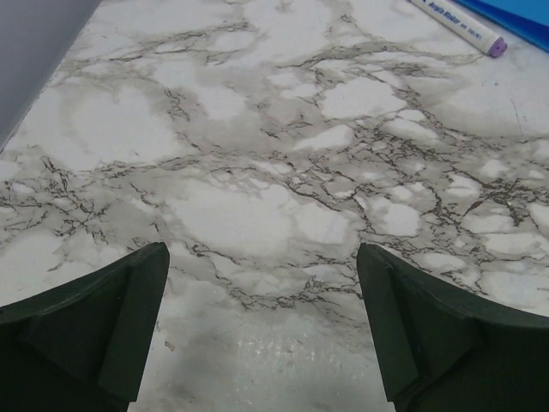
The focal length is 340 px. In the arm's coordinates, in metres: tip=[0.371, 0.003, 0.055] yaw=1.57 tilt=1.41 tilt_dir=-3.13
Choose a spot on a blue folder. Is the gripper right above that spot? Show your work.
Blue folder: at (525, 17)
Going straight down, the gripper lands at: (272, 283)
Error right in the picture ≈ 0.189 m
Error up in the picture ≈ 0.185 m
Picture right, in the arm's axes = (cos(yaw), sin(yaw)) = (cos(1.57), sin(1.57)) = (0.001, 1.000)
Picture up, in the arm's axes = (-sin(yaw), cos(yaw)) = (-1.000, 0.001)
Move = error right · picture right + error up · picture up = 0.189 · (0.001, 1.000) + 0.185 · (-1.000, 0.001) = (-0.185, 0.189) m
New position = tip + move = (0.371, 0.003) + (-0.185, 0.189) = (0.186, 0.192) m
Distance to move = √((-0.185)² + 0.189²) = 0.264 m
Lined up (within 0.02 m)? 0.264 ≥ 0.02, so no
